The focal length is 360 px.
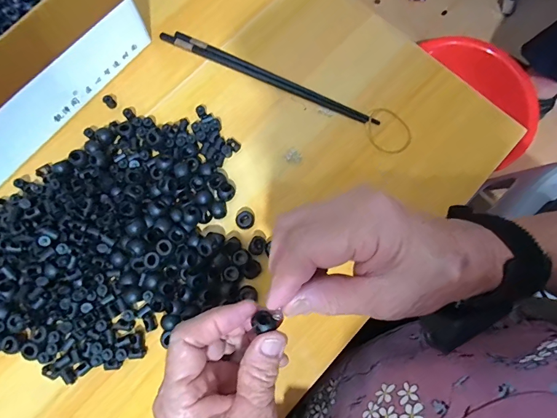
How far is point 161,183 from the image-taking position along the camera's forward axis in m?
0.336

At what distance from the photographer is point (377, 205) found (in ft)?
0.630

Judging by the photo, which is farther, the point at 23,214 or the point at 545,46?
the point at 545,46

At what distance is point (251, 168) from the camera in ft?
1.188

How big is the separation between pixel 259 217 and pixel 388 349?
0.563ft

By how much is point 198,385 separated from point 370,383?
6.34 inches

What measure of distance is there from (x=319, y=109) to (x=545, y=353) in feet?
0.912

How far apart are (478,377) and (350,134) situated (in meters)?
0.236

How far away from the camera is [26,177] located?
1.164ft

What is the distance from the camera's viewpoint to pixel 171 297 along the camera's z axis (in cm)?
32.0

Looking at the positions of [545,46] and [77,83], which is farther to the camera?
[545,46]

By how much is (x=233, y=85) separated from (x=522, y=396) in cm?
34.6

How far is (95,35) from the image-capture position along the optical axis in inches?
13.66

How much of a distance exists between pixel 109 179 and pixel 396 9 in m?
1.013

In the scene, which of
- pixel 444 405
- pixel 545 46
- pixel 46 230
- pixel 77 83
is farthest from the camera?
pixel 545 46

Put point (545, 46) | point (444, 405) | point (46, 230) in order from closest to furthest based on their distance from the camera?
point (444, 405)
point (46, 230)
point (545, 46)

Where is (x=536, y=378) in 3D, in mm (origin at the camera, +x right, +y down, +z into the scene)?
(150, 99, 209)

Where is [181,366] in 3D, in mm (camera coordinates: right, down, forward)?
(-58, 95, 216)

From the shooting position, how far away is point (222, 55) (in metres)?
0.386

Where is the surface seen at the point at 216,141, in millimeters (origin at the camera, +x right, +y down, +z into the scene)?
(-62, -67, 361)

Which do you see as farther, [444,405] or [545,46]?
[545,46]

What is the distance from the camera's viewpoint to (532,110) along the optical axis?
860 mm

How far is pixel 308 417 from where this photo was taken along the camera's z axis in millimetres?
347
